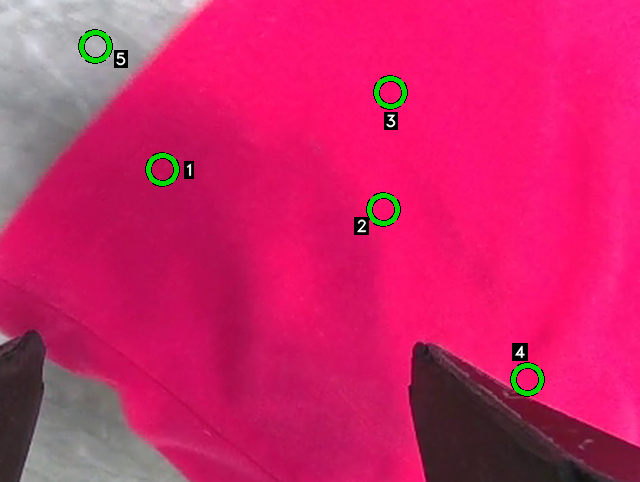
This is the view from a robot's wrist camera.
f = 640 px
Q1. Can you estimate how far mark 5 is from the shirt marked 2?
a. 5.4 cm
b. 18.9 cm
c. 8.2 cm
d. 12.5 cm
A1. c

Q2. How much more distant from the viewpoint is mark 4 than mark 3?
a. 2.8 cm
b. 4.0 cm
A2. b

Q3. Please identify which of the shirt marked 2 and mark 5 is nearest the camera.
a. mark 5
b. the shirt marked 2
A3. a

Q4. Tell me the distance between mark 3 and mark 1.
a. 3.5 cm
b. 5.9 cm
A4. b

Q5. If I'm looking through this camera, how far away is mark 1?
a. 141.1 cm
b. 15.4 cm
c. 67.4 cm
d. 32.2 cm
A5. b

